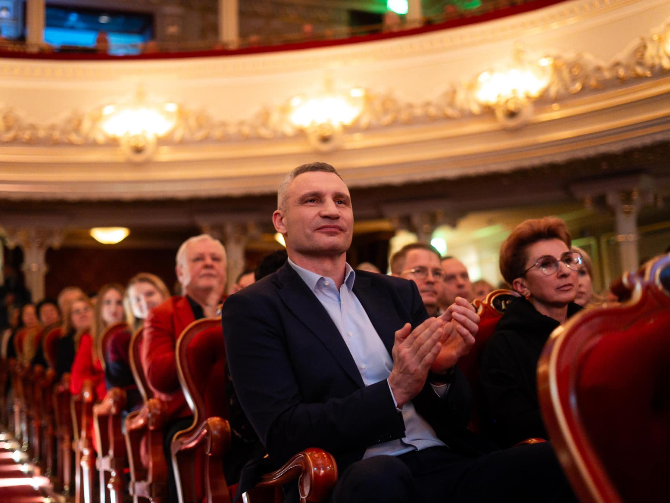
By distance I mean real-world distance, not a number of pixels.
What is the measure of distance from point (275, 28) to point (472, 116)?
5.05 m

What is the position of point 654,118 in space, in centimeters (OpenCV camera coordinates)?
(332, -138, 743)

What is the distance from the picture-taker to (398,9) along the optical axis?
1268 centimetres

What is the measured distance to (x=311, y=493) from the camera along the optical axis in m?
1.39

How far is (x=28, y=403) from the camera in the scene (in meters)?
5.53

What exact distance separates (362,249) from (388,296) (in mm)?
10440

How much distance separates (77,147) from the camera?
9.96 meters

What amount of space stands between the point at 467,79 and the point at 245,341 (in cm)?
825

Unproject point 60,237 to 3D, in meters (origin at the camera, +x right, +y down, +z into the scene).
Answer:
(-4.02, -0.20, 10.27)

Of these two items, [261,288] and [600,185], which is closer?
[261,288]

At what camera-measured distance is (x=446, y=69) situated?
9487mm

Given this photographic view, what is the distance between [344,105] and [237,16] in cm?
373

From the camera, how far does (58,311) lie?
23.5ft

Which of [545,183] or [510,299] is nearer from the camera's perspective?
[510,299]

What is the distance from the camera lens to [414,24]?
10.3m

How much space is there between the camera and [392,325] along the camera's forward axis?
173 centimetres

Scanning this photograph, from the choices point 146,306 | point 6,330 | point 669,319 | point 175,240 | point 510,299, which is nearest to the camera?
point 669,319

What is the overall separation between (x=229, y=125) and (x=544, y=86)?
4.28 m

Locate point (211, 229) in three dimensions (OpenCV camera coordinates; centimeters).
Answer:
(-180, -32, 1025)

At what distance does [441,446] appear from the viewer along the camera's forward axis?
5.34ft

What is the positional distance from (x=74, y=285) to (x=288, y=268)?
11.5 m

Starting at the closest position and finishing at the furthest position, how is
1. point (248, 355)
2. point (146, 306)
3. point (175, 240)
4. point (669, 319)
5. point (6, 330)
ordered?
point (669, 319) → point (248, 355) → point (146, 306) → point (6, 330) → point (175, 240)

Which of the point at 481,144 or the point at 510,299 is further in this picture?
the point at 481,144
